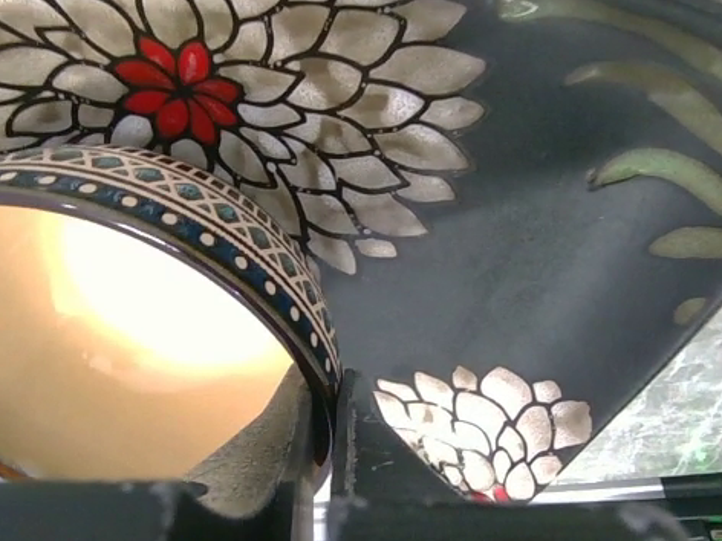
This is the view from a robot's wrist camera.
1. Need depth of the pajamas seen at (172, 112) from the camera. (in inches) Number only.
can't see any pajamas
